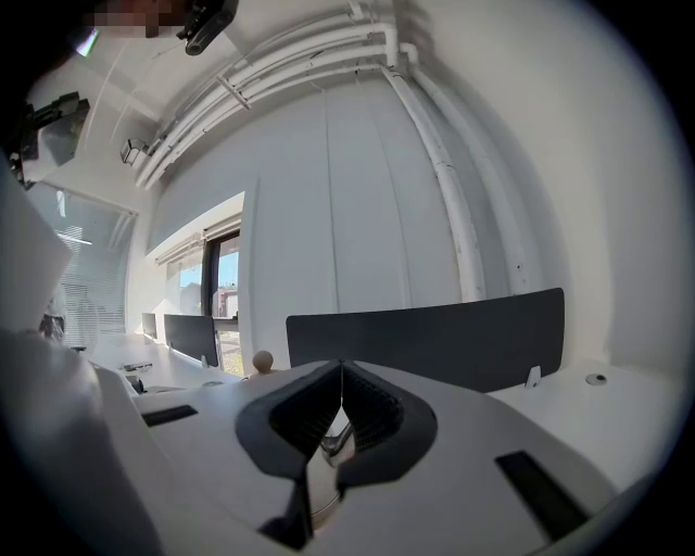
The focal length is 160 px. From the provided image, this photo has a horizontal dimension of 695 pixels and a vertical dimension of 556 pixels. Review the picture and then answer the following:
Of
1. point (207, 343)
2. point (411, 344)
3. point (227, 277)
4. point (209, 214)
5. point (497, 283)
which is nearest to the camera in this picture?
point (411, 344)

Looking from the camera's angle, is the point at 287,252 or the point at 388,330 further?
the point at 287,252

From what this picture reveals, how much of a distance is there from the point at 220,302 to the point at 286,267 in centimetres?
91.9

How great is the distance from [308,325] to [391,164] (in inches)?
31.25

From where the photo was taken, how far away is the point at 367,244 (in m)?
0.675

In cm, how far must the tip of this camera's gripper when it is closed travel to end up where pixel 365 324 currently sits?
29.1

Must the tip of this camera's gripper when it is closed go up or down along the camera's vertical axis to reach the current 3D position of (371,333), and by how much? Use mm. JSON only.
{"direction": "down", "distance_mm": 76}

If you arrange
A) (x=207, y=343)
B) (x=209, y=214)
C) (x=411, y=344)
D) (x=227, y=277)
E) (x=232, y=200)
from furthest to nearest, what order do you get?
(x=227, y=277), (x=209, y=214), (x=232, y=200), (x=207, y=343), (x=411, y=344)

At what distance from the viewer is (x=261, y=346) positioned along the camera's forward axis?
0.739 metres

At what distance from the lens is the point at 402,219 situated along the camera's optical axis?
65.2 cm

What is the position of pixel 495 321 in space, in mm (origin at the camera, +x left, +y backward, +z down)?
(-344, -298, 97)

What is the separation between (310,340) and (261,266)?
545 mm

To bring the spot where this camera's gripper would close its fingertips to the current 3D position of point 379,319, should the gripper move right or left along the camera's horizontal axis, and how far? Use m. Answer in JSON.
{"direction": "right", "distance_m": 0.084}

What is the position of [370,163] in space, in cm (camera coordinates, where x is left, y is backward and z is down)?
(-11.9, -70.9, -57.6)

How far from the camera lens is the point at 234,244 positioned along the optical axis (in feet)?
3.898

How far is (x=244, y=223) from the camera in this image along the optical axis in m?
0.826

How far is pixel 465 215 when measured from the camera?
1.654 ft

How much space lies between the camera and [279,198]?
80.8cm

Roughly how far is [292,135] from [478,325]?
1369 mm

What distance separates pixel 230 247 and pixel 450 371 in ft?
5.168

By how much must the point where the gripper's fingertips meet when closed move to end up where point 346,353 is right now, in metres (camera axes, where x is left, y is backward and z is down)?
(-0.008, -0.289, 0.133)

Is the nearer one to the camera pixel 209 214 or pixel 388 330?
pixel 388 330

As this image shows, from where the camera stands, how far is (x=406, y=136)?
0.682 m

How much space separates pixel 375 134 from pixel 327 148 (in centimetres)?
27.7

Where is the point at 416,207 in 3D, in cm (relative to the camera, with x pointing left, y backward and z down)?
(-29.9, -64.3, -31.0)

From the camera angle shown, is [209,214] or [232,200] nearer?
[232,200]

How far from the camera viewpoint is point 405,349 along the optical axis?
0.356 meters
